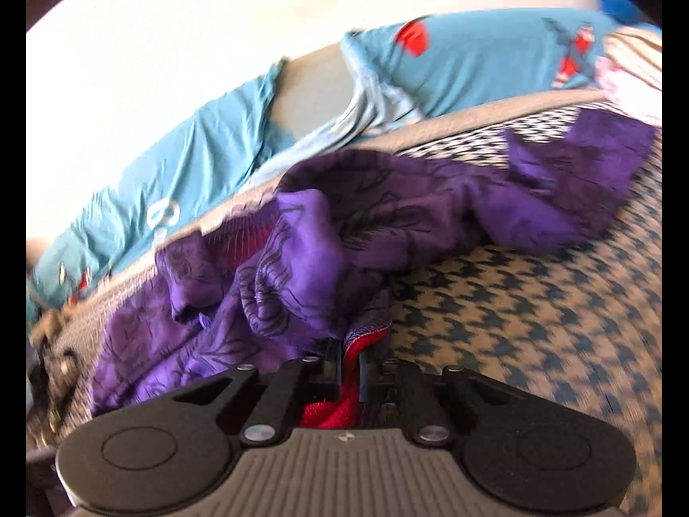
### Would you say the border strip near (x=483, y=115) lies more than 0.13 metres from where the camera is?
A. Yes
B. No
A

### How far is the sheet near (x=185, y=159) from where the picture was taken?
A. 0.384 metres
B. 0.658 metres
A

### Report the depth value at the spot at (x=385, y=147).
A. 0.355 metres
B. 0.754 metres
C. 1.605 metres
A

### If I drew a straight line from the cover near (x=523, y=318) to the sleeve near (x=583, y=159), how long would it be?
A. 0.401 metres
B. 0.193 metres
B

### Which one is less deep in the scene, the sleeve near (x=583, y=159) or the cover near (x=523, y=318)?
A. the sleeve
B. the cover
B

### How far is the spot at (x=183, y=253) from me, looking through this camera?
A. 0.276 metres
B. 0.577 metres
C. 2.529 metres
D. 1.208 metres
A

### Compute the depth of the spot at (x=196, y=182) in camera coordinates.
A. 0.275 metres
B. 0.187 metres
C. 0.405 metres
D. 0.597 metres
C

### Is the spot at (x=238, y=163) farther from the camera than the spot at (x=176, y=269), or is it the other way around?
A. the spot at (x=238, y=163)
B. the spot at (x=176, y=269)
A

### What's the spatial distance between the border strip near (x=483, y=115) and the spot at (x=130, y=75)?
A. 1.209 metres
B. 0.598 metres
B

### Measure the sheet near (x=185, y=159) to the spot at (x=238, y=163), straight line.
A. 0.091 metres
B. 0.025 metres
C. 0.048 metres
A

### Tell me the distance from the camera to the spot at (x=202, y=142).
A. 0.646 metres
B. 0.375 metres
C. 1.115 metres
B

